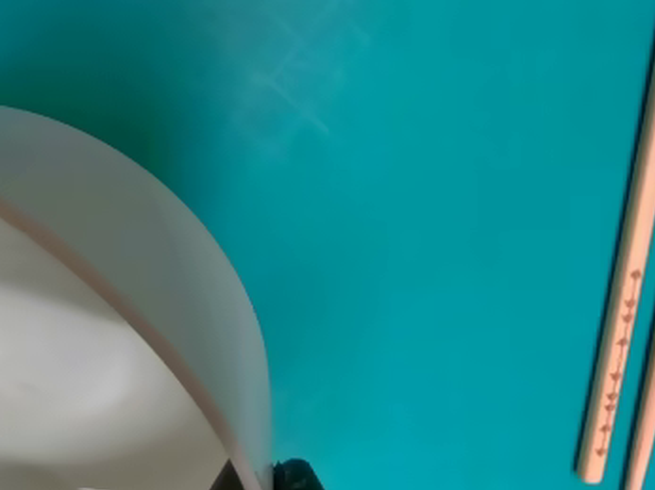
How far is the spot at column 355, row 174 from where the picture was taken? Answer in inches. 7 inches.
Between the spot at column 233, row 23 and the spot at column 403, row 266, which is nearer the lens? The spot at column 233, row 23.
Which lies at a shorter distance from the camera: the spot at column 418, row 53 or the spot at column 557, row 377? The spot at column 418, row 53.
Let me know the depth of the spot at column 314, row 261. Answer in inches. 7 inches.
